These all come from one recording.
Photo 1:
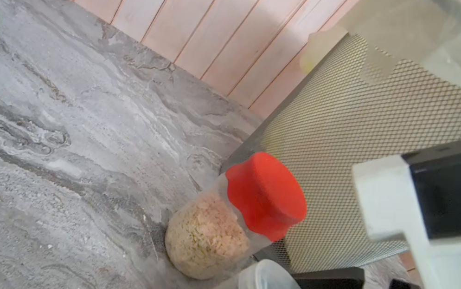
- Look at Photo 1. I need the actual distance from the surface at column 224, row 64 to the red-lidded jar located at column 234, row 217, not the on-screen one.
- 46.8 cm
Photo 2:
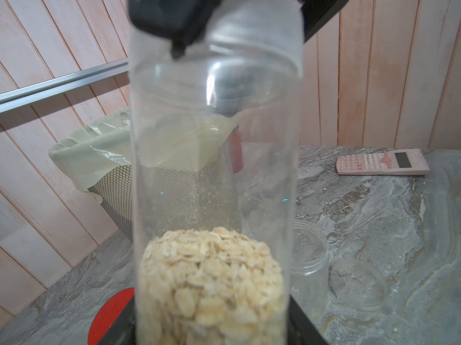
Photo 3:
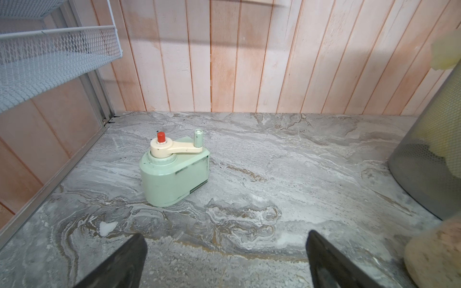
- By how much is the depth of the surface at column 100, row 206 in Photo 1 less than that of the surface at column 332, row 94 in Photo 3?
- 21.1 cm
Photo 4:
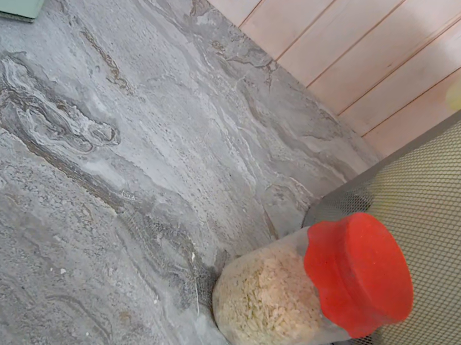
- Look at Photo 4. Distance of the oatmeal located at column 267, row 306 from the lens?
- 24.5 cm
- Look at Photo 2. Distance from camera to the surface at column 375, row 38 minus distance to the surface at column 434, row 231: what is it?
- 17.4 cm
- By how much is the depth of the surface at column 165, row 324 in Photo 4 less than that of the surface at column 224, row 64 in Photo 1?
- 43.2 cm
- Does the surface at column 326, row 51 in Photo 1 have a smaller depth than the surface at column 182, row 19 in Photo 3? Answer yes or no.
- no
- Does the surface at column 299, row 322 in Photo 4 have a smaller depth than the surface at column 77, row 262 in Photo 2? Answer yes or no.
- yes
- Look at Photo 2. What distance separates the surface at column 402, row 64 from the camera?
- 50.4 cm
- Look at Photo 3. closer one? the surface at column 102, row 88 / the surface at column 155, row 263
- the surface at column 155, row 263
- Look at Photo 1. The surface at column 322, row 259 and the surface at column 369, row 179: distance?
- 28.9 cm
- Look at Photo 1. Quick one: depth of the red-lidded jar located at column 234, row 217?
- 27.3 cm
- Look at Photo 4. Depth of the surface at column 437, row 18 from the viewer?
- 56.6 cm
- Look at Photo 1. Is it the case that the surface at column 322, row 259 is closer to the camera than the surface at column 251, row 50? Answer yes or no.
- yes
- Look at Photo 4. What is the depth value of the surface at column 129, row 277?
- 25.6 cm
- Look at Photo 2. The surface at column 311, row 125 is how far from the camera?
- 68.3 cm
